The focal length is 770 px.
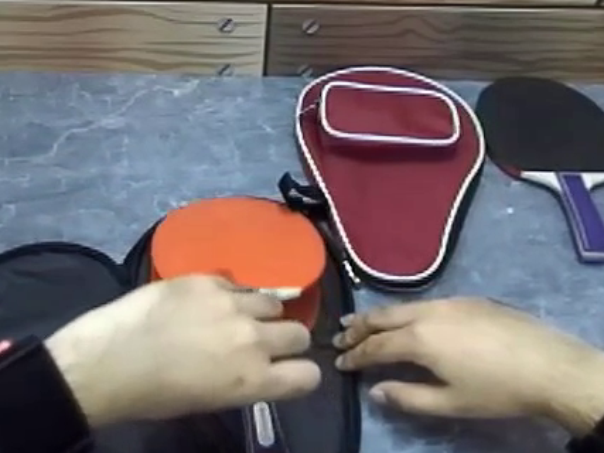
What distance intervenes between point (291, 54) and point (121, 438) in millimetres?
463

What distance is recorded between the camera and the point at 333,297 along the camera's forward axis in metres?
0.713

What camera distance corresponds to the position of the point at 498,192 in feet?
2.688

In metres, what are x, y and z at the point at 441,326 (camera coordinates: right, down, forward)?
(0.101, 0.071, 0.606)

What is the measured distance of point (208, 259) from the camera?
2.145 feet

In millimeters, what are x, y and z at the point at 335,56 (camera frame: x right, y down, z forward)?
(38, -193, 870)

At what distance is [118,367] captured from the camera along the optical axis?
1.470 ft

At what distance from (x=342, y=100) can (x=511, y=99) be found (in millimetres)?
216

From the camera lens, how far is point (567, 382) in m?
0.569

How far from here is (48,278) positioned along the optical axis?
25.18 inches

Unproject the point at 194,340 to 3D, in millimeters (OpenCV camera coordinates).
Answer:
(-65, 67, 472)

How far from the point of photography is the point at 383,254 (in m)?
0.728

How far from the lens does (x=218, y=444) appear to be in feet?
2.018

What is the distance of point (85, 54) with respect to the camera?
33.59 inches
